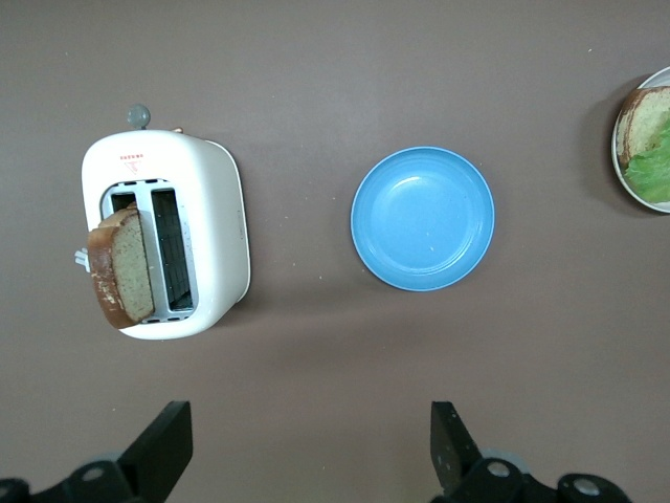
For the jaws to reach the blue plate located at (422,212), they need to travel 5.0 in to the right, 3.4 in up and 16.5 in forward.
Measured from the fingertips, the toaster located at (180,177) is 12.6 in away.
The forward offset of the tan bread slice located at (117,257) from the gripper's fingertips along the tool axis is 8.0 in.
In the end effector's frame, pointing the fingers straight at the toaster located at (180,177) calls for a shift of 5.9 in to the left and 4.7 in up.
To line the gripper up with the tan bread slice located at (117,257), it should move 7.4 in to the left and 1.7 in up.
